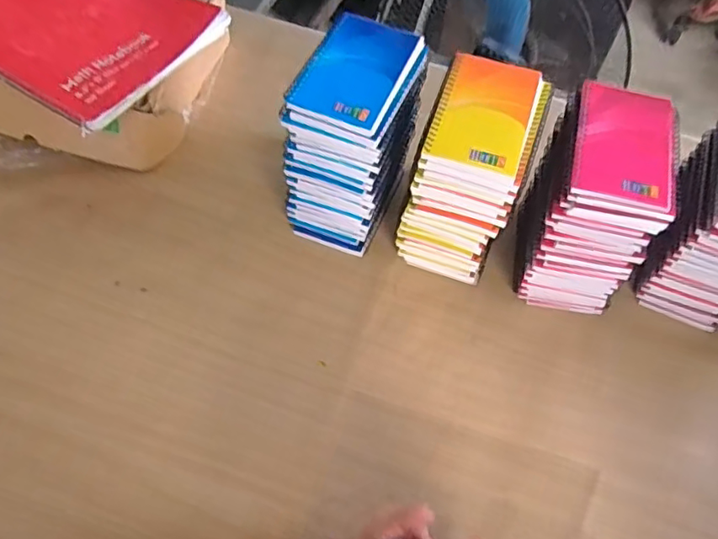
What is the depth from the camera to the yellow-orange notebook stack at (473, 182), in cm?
53.7
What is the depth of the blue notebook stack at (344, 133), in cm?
55.1
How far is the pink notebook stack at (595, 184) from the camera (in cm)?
53.3
